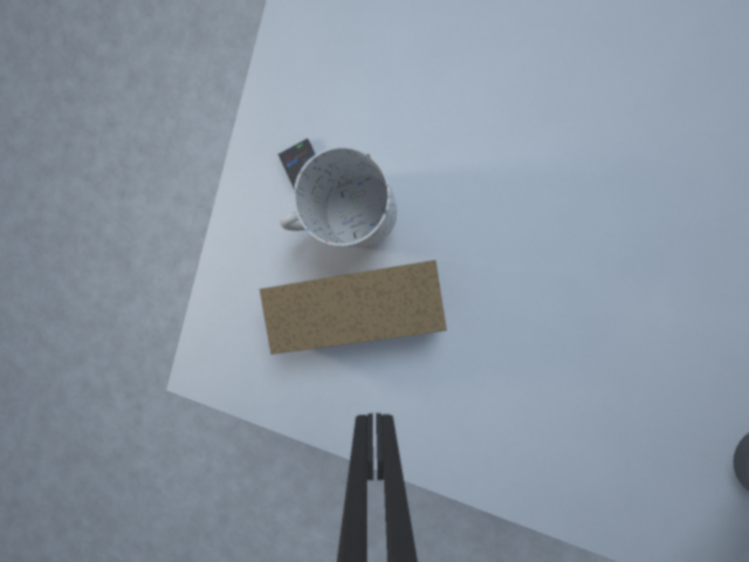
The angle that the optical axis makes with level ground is 81°.
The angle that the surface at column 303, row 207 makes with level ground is 89°.
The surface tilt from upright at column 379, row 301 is 90°.
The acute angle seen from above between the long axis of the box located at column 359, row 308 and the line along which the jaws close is 8°.
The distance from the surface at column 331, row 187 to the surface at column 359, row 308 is 15 cm.
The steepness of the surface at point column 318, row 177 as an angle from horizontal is 89°.
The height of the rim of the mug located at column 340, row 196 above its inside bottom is 11 cm.
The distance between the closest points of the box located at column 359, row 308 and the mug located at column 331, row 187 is 3 cm.
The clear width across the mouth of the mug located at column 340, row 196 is 9 cm.
